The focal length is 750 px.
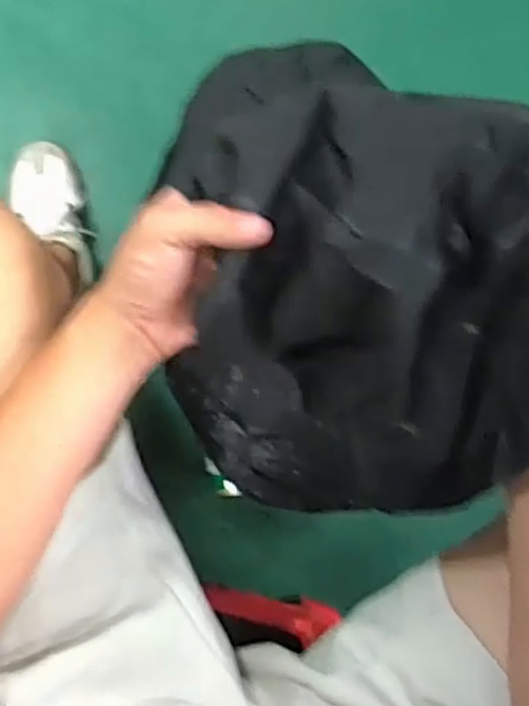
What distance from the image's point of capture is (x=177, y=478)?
94.3 centimetres

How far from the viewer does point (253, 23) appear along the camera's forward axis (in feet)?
3.613

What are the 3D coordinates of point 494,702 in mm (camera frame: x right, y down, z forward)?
(136, 209, 477)

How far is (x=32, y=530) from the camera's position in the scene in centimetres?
43.4

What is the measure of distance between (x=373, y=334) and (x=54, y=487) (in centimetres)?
21.2

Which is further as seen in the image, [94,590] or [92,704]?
[94,590]

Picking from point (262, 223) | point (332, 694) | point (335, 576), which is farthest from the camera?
point (335, 576)

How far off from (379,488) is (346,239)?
186mm

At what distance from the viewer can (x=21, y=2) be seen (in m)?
1.000

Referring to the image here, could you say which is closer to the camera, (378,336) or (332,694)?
(378,336)

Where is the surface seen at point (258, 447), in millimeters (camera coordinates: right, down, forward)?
(-7, 90, 728)

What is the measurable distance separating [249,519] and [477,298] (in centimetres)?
55.6

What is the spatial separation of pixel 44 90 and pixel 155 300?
0.720 m

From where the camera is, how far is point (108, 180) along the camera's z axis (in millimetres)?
1078

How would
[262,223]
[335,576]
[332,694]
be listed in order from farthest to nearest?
[335,576] > [332,694] > [262,223]

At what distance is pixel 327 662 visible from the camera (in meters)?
0.547

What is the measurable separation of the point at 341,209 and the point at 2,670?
1.158 feet

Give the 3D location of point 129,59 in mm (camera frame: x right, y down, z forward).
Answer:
(-196, -425, 1059)

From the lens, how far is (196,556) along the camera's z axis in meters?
0.939

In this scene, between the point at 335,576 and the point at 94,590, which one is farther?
the point at 335,576

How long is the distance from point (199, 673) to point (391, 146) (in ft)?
1.245

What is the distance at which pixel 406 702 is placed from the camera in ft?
1.663

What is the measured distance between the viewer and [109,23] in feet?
3.421
